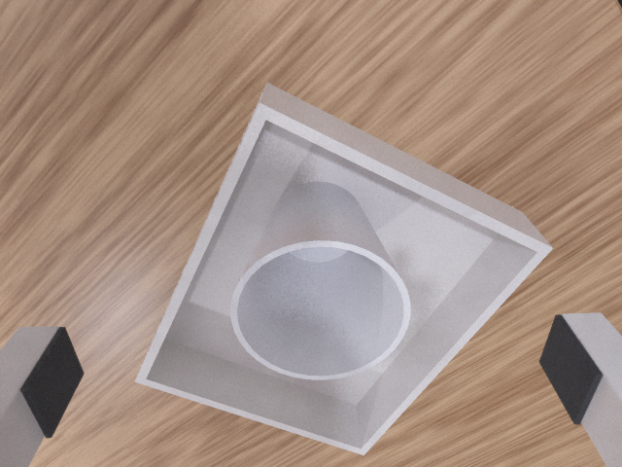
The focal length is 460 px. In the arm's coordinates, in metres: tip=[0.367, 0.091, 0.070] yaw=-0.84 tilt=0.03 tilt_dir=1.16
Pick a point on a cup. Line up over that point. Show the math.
Cup: pixel (320, 289)
Spot straight below the gripper: (310, 122)
Offset right in the picture ≈ 0.004 m
Offset up in the picture ≈ -0.093 m
Picture right, in the arm's axes = (cos(yaw), sin(yaw)) = (cos(-0.84), sin(-0.84)) = (0.667, -0.745)
Picture up, in the arm's axes = (-sin(yaw), cos(yaw)) = (0.745, 0.667)
Move = offset right × picture right + offset up × picture up = 0.004 × (0.667, -0.745) + (-0.093) × (0.745, 0.667) = (-0.067, -0.065) m
Target = tip + move = (0.367, 0.091) + (-0.067, -0.065) = (0.300, 0.026) m
Length of the move = √((-0.067)² + (-0.065)²) = 0.093 m
Lined up before moving (within 0.02 m)? 0.093 ≥ 0.02, so no
